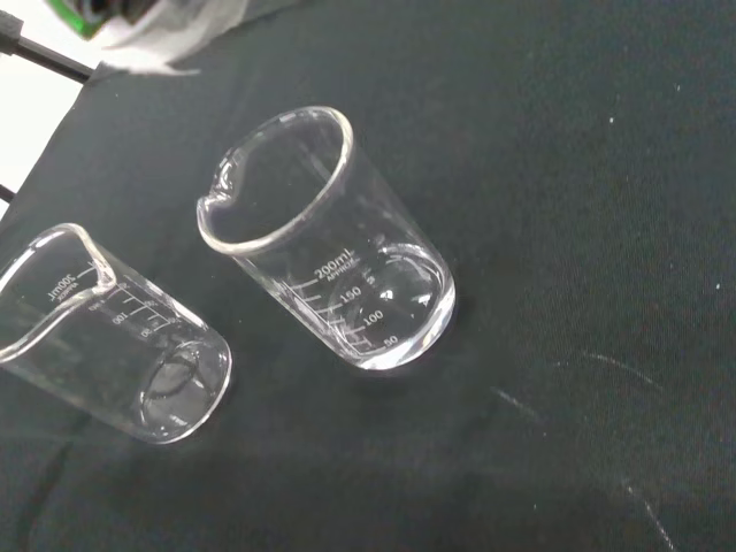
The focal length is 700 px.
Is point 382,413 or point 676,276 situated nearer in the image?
point 676,276

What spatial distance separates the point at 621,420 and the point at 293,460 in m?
0.14

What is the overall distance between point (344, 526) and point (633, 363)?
0.12 meters

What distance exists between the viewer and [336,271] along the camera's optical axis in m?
0.26

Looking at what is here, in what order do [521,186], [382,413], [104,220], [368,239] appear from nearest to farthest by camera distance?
[368,239], [382,413], [521,186], [104,220]

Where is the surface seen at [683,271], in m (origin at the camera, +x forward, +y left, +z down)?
(0.261, -0.115, -0.002)

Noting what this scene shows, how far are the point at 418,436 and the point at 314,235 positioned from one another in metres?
0.09

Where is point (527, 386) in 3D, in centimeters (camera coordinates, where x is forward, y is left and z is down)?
(26.6, -5.9, 4.2)

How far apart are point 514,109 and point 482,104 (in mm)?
21

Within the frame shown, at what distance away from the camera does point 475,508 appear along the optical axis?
0.25 m

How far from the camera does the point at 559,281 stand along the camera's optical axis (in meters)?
0.28

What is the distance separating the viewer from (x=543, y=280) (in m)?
0.29

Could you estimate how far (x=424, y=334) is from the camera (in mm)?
295

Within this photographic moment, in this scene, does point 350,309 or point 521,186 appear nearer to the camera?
point 350,309

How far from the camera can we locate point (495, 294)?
298 millimetres

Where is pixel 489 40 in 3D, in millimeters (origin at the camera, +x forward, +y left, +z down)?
(399, -66, -133)

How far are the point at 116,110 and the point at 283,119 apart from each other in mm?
382

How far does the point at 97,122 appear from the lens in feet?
2.00

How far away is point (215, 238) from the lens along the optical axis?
0.820 feet

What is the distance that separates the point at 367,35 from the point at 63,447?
12.36 inches

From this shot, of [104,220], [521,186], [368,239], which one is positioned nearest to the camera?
[368,239]

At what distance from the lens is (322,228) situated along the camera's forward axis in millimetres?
240

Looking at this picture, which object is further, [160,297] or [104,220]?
[104,220]
